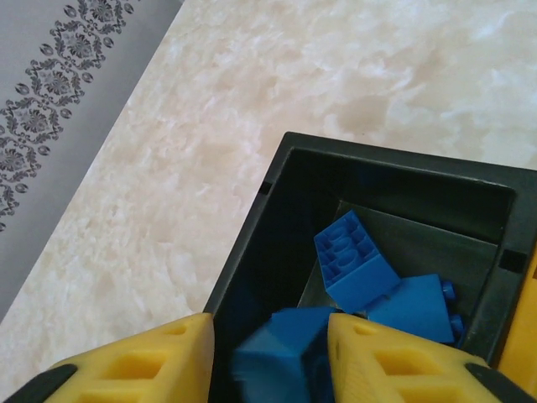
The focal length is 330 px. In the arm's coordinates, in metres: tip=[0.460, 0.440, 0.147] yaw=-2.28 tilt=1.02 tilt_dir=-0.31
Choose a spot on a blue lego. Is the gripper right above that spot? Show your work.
Blue lego: pixel (358, 274)
Spot straight below the gripper: (385, 346)
Gap right in the image ≈ 0.006 m (measured parallel to the ground, though from here the point appears left of the landing spot)
Gap up in the image ≈ 0.030 m
Image right, in the arm's axes = (cos(yaw), sin(yaw)) = (cos(-2.28), sin(-2.28)) = (-0.651, -0.759)
Image up, in the arm's axes = (-sin(yaw), cos(yaw)) = (0.759, -0.651)
Move = gap right * image right + gap up * image up = 0.006 * (-0.651, -0.759) + 0.030 * (0.759, -0.651) = (0.019, -0.024) m
New position = tip + move = (0.460, 0.440) + (0.019, -0.024) = (0.479, 0.416) m
Length of the move = sqrt(0.019^2 + (-0.024)^2) = 0.031 m
Lined up (within 0.02 m)? 0.031 >= 0.02, so no
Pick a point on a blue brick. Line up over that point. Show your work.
Blue brick: pixel (414, 308)
Spot straight below the gripper: (385, 346)
Gap right in the image ≈ 0.025 m
Gap up in the image ≈ 0.016 m
Image right, in the arm's axes = (cos(yaw), sin(yaw)) = (cos(-2.28), sin(-2.28)) = (-0.651, -0.759)
Image up, in the arm's axes = (-sin(yaw), cos(yaw)) = (0.759, -0.651)
Move = gap right * image right + gap up * image up = 0.025 * (-0.651, -0.759) + 0.016 * (0.759, -0.651) = (-0.004, -0.029) m
New position = tip + move = (0.460, 0.440) + (-0.004, -0.029) = (0.456, 0.411) m
Length of the move = sqrt((-0.004)^2 + (-0.029)^2) = 0.029 m
Lined up before moving (within 0.02 m)? 0.029 >= 0.02, so no
